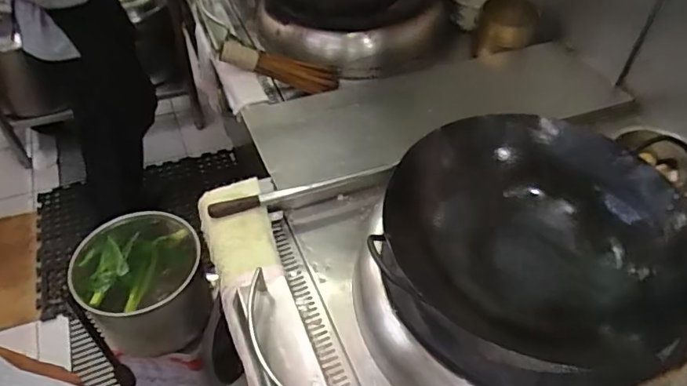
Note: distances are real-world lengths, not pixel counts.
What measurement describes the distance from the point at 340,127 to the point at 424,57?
40.5cm

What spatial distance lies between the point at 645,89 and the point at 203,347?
1.216 metres

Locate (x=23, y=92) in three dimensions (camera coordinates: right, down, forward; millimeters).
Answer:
(-1076, -336, 1702)

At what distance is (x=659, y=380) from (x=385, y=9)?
97.4 centimetres

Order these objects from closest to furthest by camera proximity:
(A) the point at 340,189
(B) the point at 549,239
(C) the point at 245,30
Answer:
(B) the point at 549,239 < (A) the point at 340,189 < (C) the point at 245,30

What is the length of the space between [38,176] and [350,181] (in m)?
1.531

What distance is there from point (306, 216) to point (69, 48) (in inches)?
27.16

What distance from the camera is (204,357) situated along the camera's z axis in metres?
1.173

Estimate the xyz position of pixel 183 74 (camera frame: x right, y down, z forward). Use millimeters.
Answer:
(-604, -450, 1918)

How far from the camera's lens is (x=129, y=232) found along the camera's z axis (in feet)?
3.788

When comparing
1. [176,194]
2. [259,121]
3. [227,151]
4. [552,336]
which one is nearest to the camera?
[552,336]

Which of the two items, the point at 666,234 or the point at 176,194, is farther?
the point at 176,194

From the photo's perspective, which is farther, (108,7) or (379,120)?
(108,7)

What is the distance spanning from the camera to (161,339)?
1136 millimetres

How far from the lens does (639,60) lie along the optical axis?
119.4 cm

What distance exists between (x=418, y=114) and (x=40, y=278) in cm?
135.1

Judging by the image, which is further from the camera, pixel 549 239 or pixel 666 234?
pixel 549 239

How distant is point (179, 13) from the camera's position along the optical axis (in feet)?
6.142

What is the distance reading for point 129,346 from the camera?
1139 mm

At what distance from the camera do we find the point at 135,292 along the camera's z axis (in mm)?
1056

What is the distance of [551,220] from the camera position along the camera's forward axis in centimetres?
83.0

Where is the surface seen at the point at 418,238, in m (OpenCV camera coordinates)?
(0.102, 0.062, 0.688)

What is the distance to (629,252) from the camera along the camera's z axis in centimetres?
71.0
